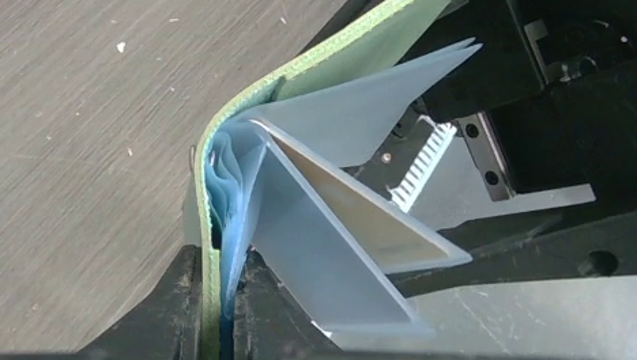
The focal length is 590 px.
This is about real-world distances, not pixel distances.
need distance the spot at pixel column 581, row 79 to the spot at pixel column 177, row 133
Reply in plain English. It comes to 40.9cm.
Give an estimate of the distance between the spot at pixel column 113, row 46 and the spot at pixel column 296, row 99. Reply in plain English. 46.5cm or so.
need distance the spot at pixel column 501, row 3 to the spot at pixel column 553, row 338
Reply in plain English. It's about 57.5cm.
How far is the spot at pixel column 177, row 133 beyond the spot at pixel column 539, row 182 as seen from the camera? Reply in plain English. Estimated 31.1cm.
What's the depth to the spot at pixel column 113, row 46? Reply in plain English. Somewhere near 53.7cm.
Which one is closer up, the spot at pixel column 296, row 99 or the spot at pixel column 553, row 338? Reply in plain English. Looks like the spot at pixel column 296, row 99.
